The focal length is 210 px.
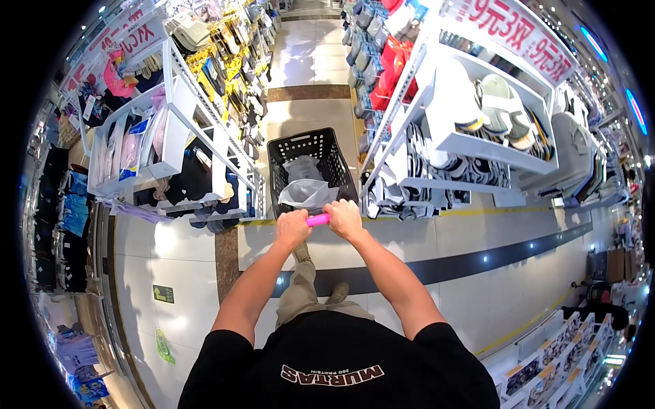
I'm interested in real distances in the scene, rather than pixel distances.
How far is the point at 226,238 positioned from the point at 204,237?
246 mm

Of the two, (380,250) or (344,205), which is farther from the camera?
(344,205)

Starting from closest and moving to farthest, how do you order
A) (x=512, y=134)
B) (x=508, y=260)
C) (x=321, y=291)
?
(x=512, y=134)
(x=321, y=291)
(x=508, y=260)

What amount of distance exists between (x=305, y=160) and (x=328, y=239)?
0.89 m

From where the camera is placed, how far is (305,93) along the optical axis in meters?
1.88

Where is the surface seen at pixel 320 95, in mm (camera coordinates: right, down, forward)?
(-212, -1287, 1900)

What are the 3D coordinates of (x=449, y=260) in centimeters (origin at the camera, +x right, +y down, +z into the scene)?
(98.9, 38.0, 169.5)

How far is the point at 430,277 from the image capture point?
5.509 feet

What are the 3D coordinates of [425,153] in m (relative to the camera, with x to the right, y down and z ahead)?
(0.318, -0.243, 0.711)

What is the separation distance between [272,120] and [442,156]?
1749 millimetres

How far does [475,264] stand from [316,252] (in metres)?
1.61

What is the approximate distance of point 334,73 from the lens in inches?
78.54

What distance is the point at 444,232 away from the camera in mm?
1699

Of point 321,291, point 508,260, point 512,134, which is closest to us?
point 512,134

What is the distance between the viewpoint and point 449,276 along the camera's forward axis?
5.732 feet

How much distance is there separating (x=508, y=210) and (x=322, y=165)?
2197mm

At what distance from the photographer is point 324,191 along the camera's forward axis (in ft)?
3.35

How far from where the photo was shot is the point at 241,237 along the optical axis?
5.128 ft

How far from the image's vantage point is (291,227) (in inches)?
21.49

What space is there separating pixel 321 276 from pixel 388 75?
1.30 meters

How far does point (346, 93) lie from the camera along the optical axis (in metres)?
1.90

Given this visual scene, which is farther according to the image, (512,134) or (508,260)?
(508,260)

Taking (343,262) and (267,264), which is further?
(343,262)
